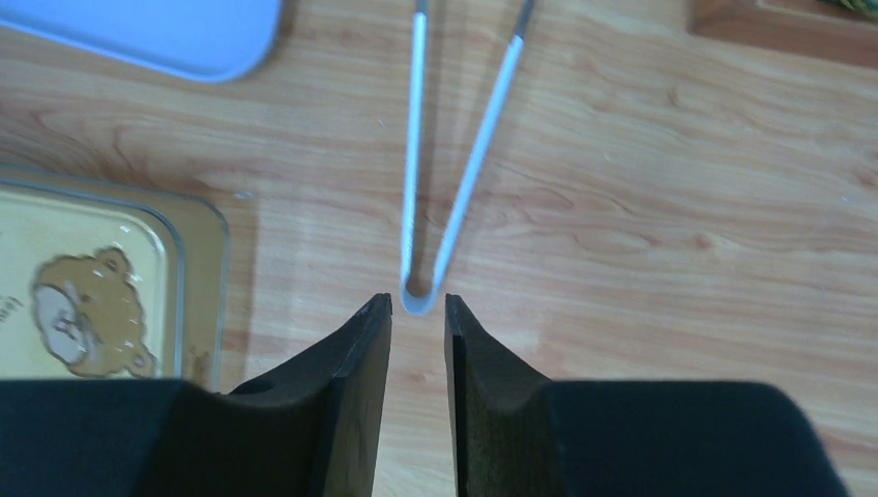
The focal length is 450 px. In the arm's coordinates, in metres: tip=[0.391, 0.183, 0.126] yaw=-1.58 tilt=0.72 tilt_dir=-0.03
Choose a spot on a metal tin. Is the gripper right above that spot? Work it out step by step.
Metal tin: pixel (175, 223)
Spot straight below the gripper: (421, 254)
Offset right in the picture ~ -0.111 m
Offset up in the picture ~ 0.022 m
Picture right, in the arm's axes = (cos(yaw), sin(yaw)) = (cos(-1.58), sin(-1.58)) = (-0.009, -1.000)
Picture up, in the arm's axes = (-sin(yaw), cos(yaw)) = (1.000, -0.009)
Move = offset right * picture right + offset up * picture up = -0.111 * (-0.009, -1.000) + 0.022 * (1.000, -0.009) = (0.023, 0.111) m
Target = tip + move = (0.391, 0.183) + (0.023, 0.111) = (0.414, 0.294) m
Distance to move = sqrt(0.023**2 + 0.111**2) = 0.113 m
Lined up (within 0.02 m)? 0.113 >= 0.02, so no
